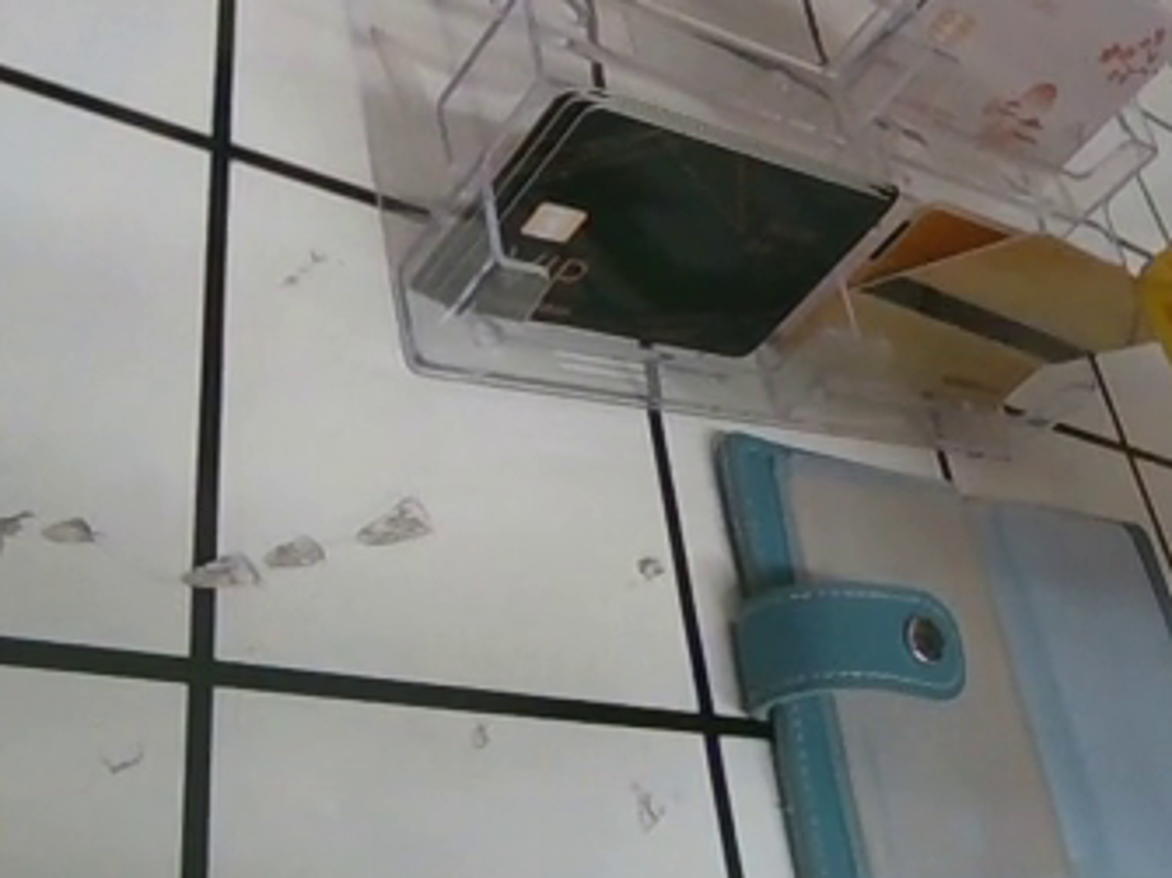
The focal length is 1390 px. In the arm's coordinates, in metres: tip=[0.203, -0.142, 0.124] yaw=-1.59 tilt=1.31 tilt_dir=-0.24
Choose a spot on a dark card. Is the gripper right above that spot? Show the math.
Dark card: at (652, 239)
Where the gripper would land: below the picture
Error right in the picture ≈ 0.068 m
Error up in the picture ≈ 0.153 m
Picture right, in the arm's axes = (cos(yaw), sin(yaw)) = (cos(-1.59), sin(-1.59)) = (-0.019, -1.000)
Picture up, in the arm's axes = (-sin(yaw), cos(yaw)) = (1.000, -0.019)
Move = error right × picture right + error up × picture up = 0.068 × (-0.019, -1.000) + 0.153 × (1.000, -0.019) = (0.152, -0.071) m
Target = tip + move = (0.203, -0.142) + (0.152, -0.071) = (0.355, -0.213) m
Length of the move = √(0.152² + (-0.071)²) = 0.168 m
Lined up (within 0.02 m)? 0.168 ≥ 0.02, so no
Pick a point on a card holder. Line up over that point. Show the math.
Card holder: at (1037, 743)
Where the gripper would land: below the picture
Error right in the picture ≈ 0.193 m
Error up in the picture ≈ 0.092 m
Picture right, in the arm's axes = (cos(yaw), sin(yaw)) = (cos(-1.59), sin(-1.59)) = (-0.019, -1.000)
Picture up, in the arm's axes = (-sin(yaw), cos(yaw)) = (1.000, -0.019)
Move = error right × picture right + error up × picture up = 0.193 × (-0.019, -1.000) + 0.092 × (1.000, -0.019) = (0.088, -0.195) m
Target = tip + move = (0.203, -0.142) + (0.088, -0.195) = (0.291, -0.337) m
Length of the move = √(0.088² + (-0.195)²) = 0.214 m
Lined up already (within 0.02 m)? 0.214 ≥ 0.02, so no
